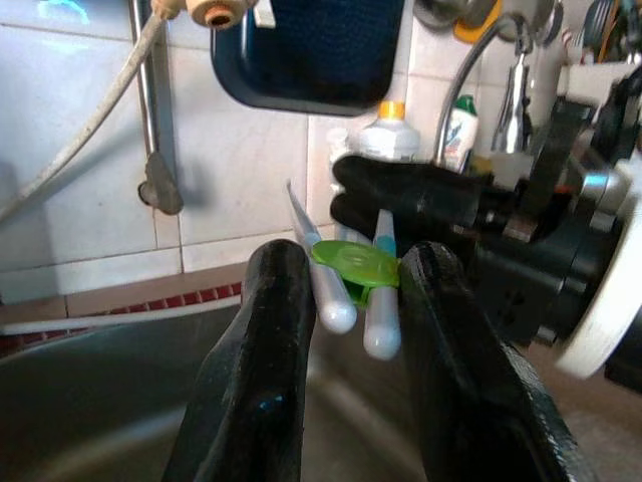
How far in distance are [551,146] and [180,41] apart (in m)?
0.444

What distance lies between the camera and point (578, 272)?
0.125 metres

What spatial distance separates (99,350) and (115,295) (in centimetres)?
7.0

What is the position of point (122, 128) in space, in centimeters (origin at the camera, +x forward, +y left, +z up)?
(44.1, 22.0, 12.3)

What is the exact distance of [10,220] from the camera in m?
0.405

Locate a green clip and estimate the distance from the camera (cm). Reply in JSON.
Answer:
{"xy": [353, 263], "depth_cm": 10.7}

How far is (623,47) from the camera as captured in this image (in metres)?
0.687

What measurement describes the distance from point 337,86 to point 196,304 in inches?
13.14

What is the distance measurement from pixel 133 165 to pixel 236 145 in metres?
0.127

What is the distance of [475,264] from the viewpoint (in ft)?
0.458

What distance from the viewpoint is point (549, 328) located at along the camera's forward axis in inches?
5.15

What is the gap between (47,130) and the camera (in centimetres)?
40.3

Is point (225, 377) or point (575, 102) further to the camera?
point (575, 102)

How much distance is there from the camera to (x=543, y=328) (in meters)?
0.132

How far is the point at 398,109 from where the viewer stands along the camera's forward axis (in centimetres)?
59.5

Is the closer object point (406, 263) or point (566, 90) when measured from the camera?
point (406, 263)

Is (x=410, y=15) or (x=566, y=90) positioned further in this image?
(x=566, y=90)

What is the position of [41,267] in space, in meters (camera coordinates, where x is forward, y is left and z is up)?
(0.431, 0.302, -0.029)
